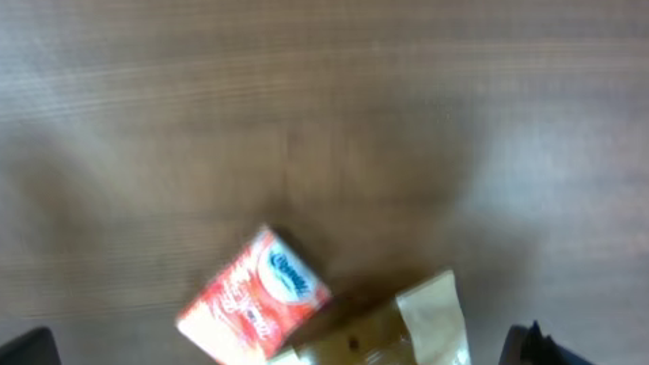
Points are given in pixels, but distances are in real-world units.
### Give an estimate of the distance between the spot at pixel (178, 71) and the spot at pixel (265, 243).
10.8 cm.

### Could you estimate how far the spot at pixel (265, 243) is from the camera?
23.6 cm.

### How far off is the spot at pixel (583, 189) from whoever took this picture?
32.7 cm.

### What distance is the spot at pixel (428, 280) from the camera at?
30.0 cm.

